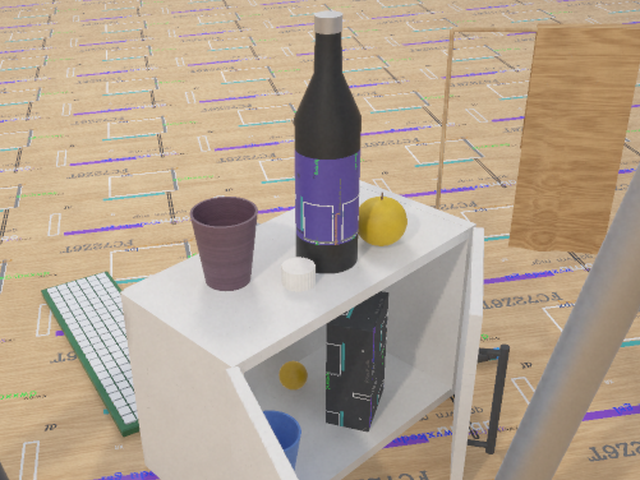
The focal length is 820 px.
What depth would a depth sensor at the camera report for the bottle at (327,157)?
Answer:
917 mm
Distance of the ball at (293,375) from the lens?
Answer:
1186 mm
Can you measure the ball at (293,375) to pixel (228,432)?
Answer:
305 mm
camera to the cup at (225,243) longer than camera to the box at (357,363)? Answer yes or no.
Answer:
No
